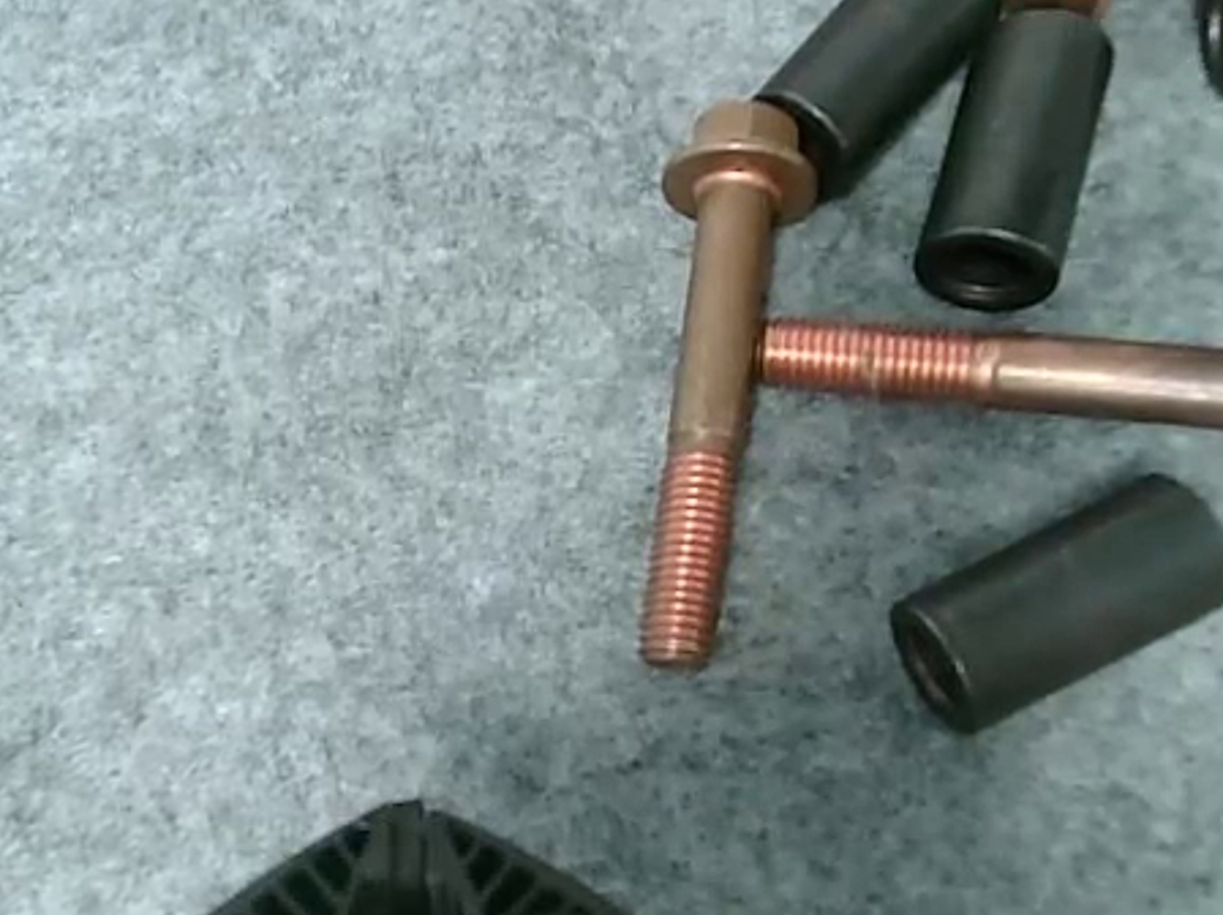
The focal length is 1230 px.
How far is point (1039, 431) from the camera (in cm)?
16.1
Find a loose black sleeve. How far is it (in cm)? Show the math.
Location: (1066, 600)
Edge pixels: (1030, 532), (1100, 668)
Span in the image = √((1100 - 1030)² + (668 - 532)²) = 153 px
Physical span ≈ 1.7 cm
Depth = focal length × physical span / span in the image = 1230 × 1.7 / 153 = 13.7 cm
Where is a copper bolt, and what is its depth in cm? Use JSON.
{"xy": [706, 382], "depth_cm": 15.9}
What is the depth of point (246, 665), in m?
0.170
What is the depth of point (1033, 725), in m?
0.151
